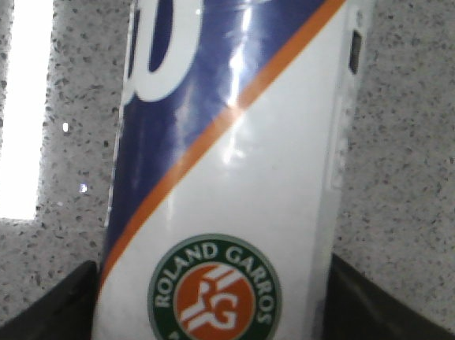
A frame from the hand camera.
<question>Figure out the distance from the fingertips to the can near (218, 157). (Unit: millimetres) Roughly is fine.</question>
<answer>~54 mm</answer>
